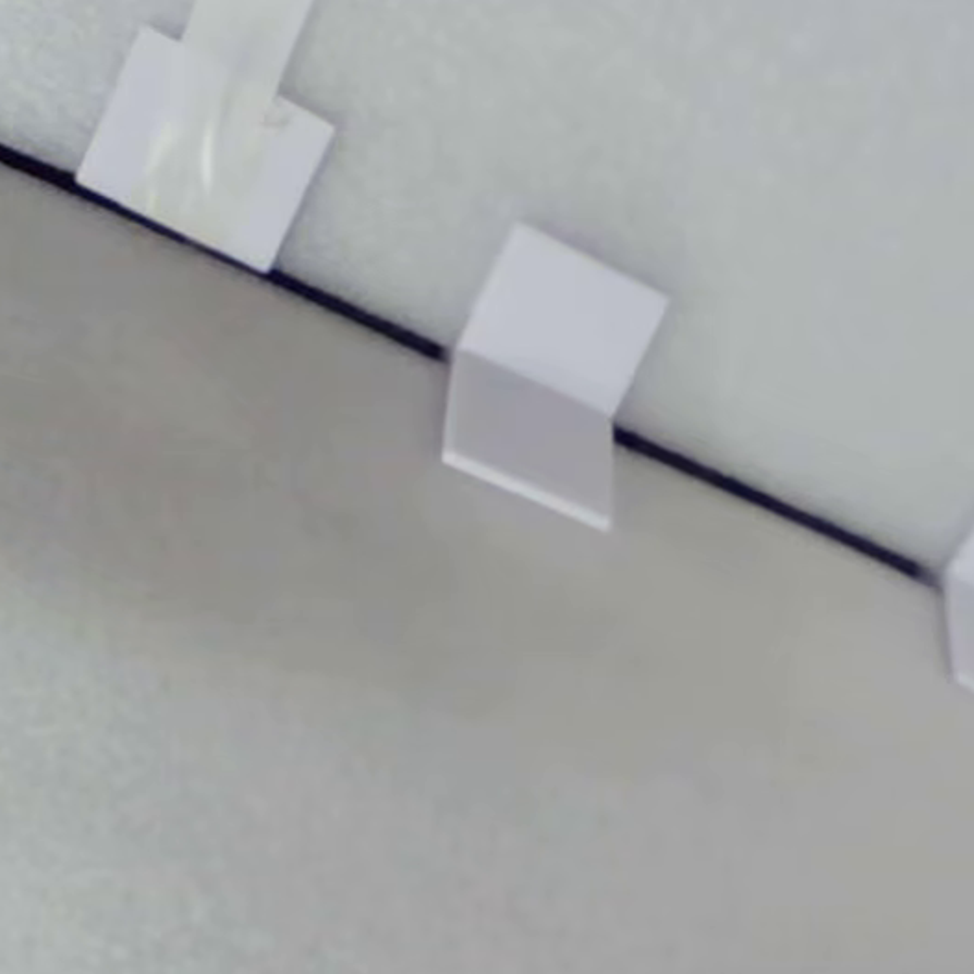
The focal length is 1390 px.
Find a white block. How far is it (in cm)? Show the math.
Location: (564, 318)
Edge pixels: (463, 337), (622, 402)
Span in pixels = √((622 - 463)² + (402 - 337)²) = 172 px
Actual span ≈ 7.1 cm
Distance = focal length × actual span / span in pixels = 1390 × 7.1 / 172 = 57.4 cm
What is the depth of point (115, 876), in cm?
38.4
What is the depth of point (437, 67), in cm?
51.1
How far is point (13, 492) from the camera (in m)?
0.40
